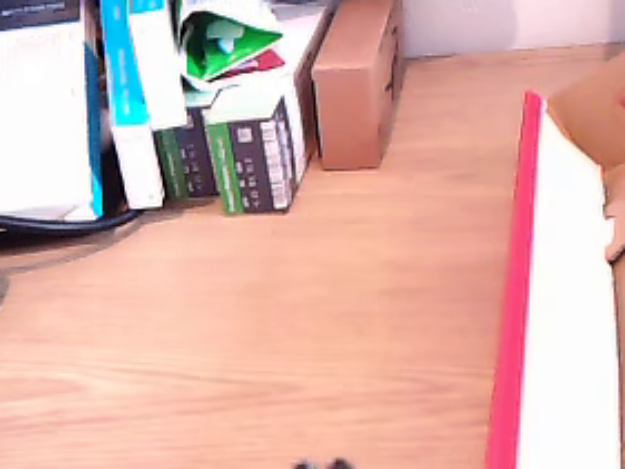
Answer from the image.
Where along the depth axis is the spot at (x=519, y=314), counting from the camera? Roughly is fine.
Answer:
Around 31 centimetres
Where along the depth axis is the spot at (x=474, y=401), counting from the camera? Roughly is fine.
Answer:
Around 34 centimetres
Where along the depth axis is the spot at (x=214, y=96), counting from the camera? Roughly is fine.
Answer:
Around 48 centimetres
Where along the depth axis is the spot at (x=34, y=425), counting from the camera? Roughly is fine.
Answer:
Around 36 centimetres
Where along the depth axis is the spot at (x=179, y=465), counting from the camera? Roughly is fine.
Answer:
Around 33 centimetres
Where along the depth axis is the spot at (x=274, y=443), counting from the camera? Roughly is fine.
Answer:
Around 34 centimetres
